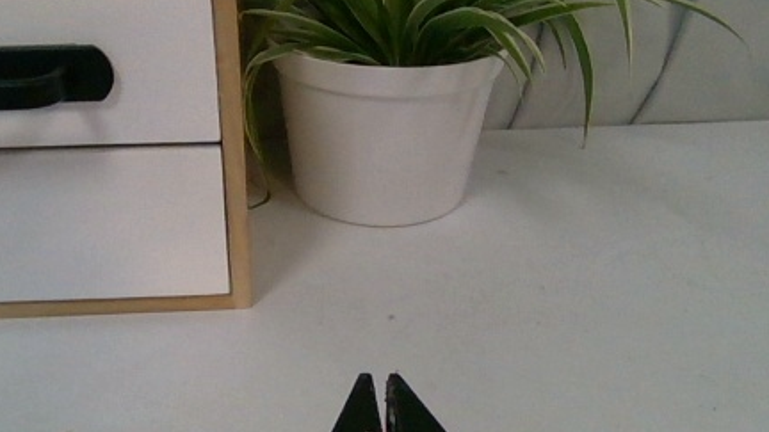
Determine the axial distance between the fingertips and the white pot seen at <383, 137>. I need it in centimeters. 37.3
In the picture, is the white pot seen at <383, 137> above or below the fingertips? above
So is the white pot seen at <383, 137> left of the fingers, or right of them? right
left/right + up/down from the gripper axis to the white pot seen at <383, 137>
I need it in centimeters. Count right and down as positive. (4.5, 11.7)
